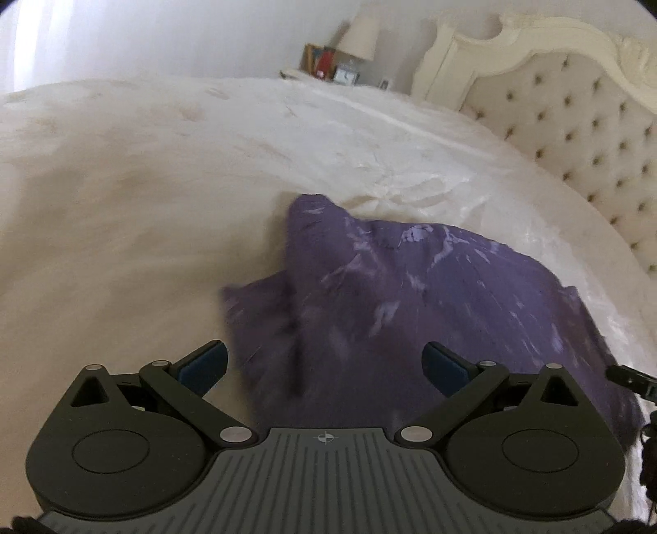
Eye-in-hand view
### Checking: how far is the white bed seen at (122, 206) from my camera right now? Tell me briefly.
Somewhere near 0.210 m.

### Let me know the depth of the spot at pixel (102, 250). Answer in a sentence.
Its depth is about 0.177 m.

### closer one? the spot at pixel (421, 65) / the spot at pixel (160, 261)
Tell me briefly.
The spot at pixel (160, 261), by the look of it.

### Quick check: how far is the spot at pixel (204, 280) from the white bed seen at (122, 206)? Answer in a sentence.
I'd say 0.106 m.

